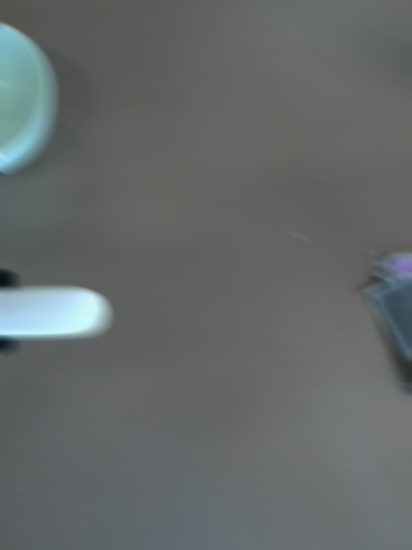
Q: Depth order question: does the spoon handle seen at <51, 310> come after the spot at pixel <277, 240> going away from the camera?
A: No
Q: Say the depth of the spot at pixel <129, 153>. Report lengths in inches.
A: Approximately 14.5 inches
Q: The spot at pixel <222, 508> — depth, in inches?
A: Approximately 12.3 inches
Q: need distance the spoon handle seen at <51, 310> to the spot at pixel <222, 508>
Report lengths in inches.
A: Approximately 9.9 inches
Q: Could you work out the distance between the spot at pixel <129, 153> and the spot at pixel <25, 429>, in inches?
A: Approximately 9.8 inches
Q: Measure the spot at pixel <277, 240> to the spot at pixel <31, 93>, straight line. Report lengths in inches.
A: Approximately 9.8 inches
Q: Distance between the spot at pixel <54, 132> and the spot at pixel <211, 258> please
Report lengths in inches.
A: Approximately 7.2 inches
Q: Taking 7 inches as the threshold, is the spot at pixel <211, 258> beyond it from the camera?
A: Yes
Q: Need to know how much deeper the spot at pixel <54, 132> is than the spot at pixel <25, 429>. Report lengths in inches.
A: Approximately 2.2 inches
